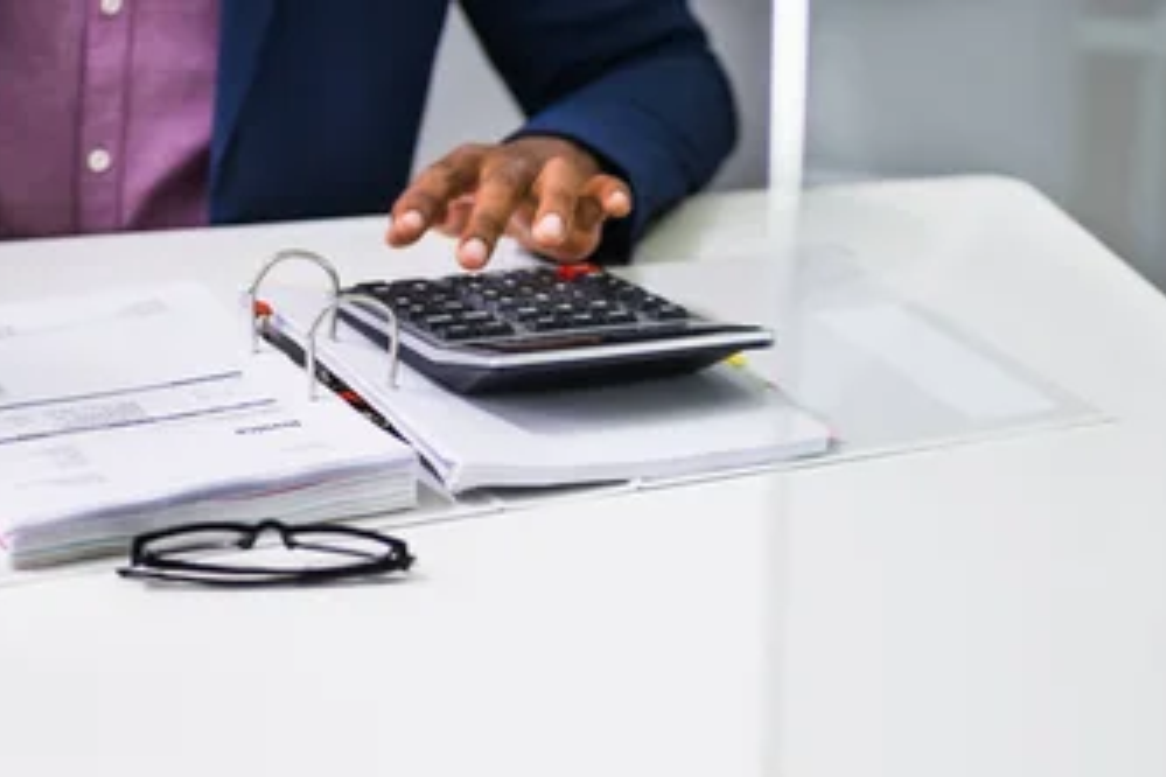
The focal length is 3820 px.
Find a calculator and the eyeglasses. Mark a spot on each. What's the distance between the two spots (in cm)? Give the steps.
Calculator: pixel (544, 330), depth ≈ 187.4 cm
Eyeglasses: pixel (264, 568), depth ≈ 168.7 cm
Difference in the image plane ≈ 16.1 cm
Depth difference = 187.4 - 168.7 = 18.7 cm
Straight-line distance = √(difference in the image plane² + depth difference²) = √(16.1² + 18.7²) = 24.7 cm
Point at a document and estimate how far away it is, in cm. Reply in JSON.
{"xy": [138, 428], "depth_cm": 181.0}
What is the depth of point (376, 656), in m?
1.604
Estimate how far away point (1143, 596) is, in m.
1.681
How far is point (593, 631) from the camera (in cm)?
163.2
